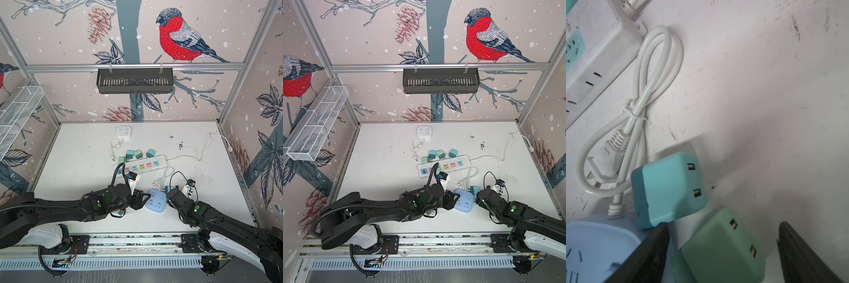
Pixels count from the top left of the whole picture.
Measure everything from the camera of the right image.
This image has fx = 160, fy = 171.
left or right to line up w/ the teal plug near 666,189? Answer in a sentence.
Measured against the claw, the teal plug near 666,189 lies left.
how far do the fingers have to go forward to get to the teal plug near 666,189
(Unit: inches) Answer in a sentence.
The along-axis distance from the fingertips to the teal plug near 666,189 works out to 0.8 inches.
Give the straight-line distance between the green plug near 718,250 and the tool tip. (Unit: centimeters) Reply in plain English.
Straight-line range from the fingertips to the green plug near 718,250: 1.0 centimeters.
